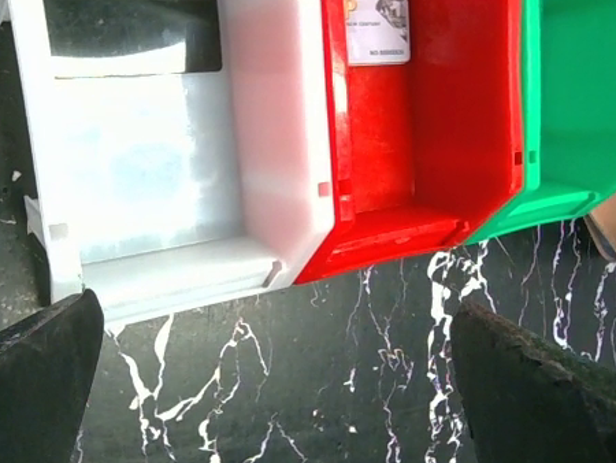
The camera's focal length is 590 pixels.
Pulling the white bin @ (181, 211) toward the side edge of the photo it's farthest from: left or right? right
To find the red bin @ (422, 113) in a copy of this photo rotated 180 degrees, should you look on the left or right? left
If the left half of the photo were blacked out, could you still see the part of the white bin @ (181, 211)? no
